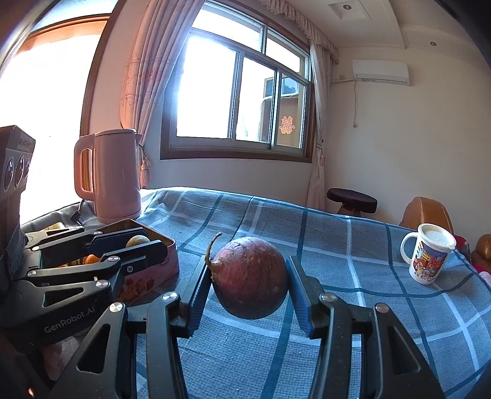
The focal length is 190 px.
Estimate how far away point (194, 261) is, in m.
0.291
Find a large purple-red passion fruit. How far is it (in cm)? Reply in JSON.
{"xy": [250, 278], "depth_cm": 9.0}
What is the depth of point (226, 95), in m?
1.356
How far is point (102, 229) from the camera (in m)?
0.258
